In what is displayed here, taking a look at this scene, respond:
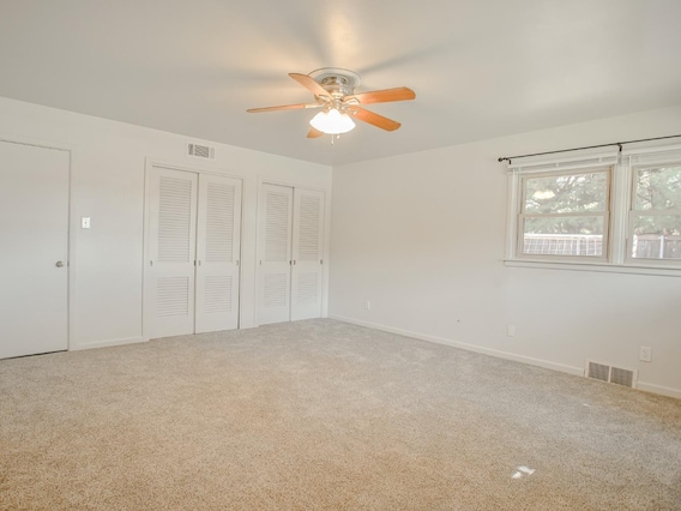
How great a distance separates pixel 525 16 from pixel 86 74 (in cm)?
299

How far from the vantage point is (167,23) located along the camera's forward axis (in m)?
2.18

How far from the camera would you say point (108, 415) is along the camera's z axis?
2.50 metres

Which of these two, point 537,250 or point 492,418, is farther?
point 537,250

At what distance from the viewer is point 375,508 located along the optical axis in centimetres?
175

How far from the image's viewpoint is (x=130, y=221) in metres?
4.24

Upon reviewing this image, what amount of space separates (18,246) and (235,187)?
7.73 feet

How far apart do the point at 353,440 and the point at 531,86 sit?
277cm

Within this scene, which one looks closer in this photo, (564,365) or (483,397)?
(483,397)

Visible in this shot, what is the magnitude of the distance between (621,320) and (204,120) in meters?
4.36

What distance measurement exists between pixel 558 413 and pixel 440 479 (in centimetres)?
138

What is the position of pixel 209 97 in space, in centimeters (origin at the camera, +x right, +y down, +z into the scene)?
(-111, -133, 329)

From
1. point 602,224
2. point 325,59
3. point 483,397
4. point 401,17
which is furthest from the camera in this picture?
point 602,224

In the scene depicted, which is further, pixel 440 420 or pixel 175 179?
pixel 175 179

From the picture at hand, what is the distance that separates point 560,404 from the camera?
3.03m

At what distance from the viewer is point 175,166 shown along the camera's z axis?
14.8ft

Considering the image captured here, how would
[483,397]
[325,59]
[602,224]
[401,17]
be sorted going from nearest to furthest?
[401,17], [325,59], [483,397], [602,224]

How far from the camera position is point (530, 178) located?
4171 mm

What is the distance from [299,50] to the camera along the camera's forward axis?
2.43 meters

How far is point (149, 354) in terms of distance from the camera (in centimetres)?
388

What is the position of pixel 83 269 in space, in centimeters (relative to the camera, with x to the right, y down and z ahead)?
(-263, 14, 395)

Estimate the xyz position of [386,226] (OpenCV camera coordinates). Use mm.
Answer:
(629, -405, 5411)

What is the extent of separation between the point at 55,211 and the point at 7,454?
8.32 feet
